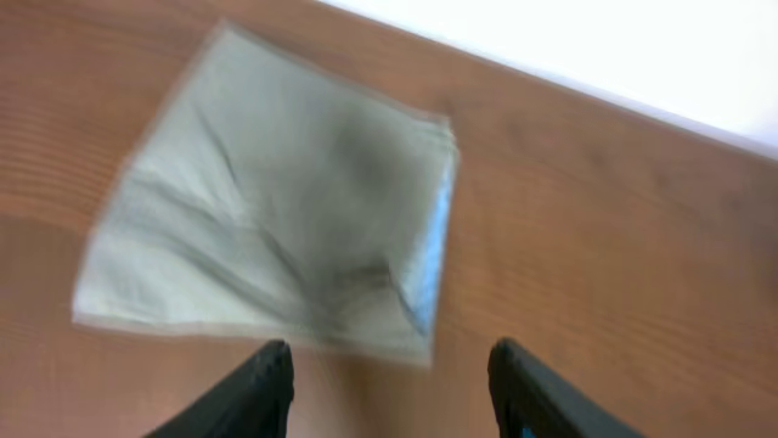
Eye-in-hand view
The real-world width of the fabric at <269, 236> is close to 0.287 m.
